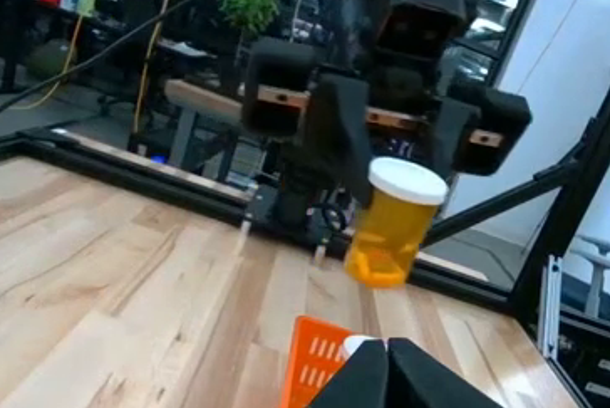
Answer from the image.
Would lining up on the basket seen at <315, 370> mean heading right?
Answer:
No.
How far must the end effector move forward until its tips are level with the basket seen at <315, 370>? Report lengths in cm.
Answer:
28.1 centimeters.
